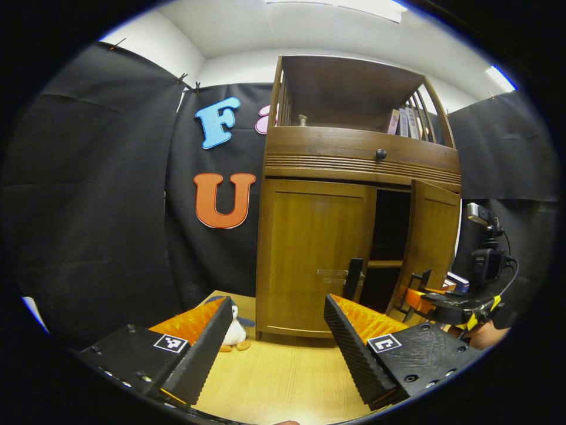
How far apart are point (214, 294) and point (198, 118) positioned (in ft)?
3.495

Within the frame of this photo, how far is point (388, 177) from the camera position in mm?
387

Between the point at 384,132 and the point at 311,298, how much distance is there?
75.8 cm

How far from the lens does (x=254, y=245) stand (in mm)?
848

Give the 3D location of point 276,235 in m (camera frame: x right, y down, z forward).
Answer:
(-0.016, 0.061, 0.429)

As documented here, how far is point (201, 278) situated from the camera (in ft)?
2.934

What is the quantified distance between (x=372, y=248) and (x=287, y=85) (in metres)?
0.720

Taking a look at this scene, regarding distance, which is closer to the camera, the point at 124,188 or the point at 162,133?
the point at 124,188

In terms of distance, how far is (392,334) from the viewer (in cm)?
6.5

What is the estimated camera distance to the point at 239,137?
2.787 ft

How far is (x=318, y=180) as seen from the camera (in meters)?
0.415

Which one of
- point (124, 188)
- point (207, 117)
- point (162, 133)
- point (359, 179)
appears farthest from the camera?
point (207, 117)

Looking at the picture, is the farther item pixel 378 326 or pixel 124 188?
pixel 124 188

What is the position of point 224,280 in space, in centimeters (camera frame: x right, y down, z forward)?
(-30.4, 39.8, 88.4)

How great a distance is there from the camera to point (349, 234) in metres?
0.412

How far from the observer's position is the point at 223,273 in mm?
877

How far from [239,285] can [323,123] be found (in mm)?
1002

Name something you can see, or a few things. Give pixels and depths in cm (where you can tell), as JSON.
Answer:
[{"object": "table", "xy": [287, 371]}, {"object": "cabinet", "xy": [361, 194], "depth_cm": 40.1}]
